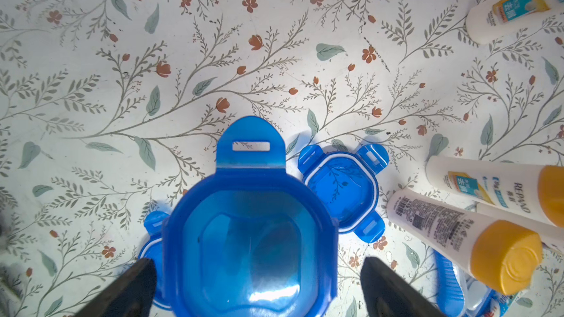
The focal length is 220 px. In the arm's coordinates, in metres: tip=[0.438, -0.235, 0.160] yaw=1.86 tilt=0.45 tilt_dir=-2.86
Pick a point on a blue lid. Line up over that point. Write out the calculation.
Blue lid: at (251, 222)
Where the gripper would land: (264, 192)
Error right in the picture: about -0.007 m
Error up in the picture: about 0.016 m, ignoring height (the point only appears below the landing spot because of the viewpoint)
Picture right, in the arm's axes = (cos(yaw), sin(yaw)) = (cos(1.86), sin(1.86)) = (-0.285, 0.958)
Picture up, in the arm's axes = (-sin(yaw), cos(yaw)) = (-0.958, -0.285)
Move = error right * picture right + error up * picture up = -0.007 * (-0.285, 0.958) + 0.016 * (-0.958, -0.285) = (-0.013, -0.011) m
Target = tip + move = (0.438, -0.235) + (-0.013, -0.011) = (0.425, -0.246) m
Length of the move = sqrt((-0.013)^2 + (-0.011)^2) = 0.017 m
Lined up to begin with (within 0.02 m)? 0.017 < 0.02, so yes
